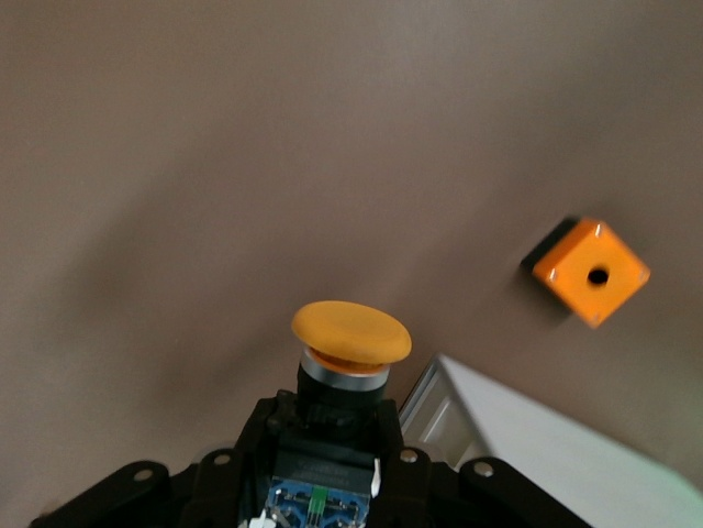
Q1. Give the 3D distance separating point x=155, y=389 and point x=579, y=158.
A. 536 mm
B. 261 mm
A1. A

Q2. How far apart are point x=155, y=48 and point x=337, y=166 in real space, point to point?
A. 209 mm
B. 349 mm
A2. A

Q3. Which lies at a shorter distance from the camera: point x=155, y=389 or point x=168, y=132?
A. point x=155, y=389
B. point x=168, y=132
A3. B

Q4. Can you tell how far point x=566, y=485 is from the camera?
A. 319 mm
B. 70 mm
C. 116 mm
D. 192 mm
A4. A

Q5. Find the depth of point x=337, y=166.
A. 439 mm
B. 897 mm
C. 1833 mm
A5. A

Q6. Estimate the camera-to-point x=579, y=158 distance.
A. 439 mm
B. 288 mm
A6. A

